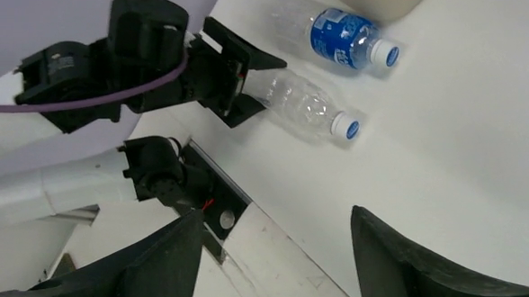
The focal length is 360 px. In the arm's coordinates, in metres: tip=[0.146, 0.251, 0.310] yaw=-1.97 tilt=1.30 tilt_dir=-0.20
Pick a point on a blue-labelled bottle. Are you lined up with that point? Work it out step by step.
Blue-labelled bottle: pixel (343, 36)
Going straight down, the gripper lands at: (444, 265)
Gap right in the picture ≈ -0.059 m
Gap up in the picture ≈ 0.275 m
Picture right, in the arm's axes = (cos(yaw), sin(yaw)) = (cos(-1.97), sin(-1.97)) = (-0.389, -0.921)
Picture up, in the arm's axes = (-sin(yaw), cos(yaw)) = (0.921, -0.389)
Move = gap right × picture right + gap up × picture up = -0.059 × (-0.389, -0.921) + 0.275 × (0.921, -0.389) = (0.276, -0.053) m
Target = tip + move = (0.146, 0.251) + (0.276, -0.053) = (0.422, 0.198) m
Distance to move = √(0.276² + (-0.053)²) = 0.281 m
Lined up (within 0.02 m)? 0.281 ≥ 0.02, so no
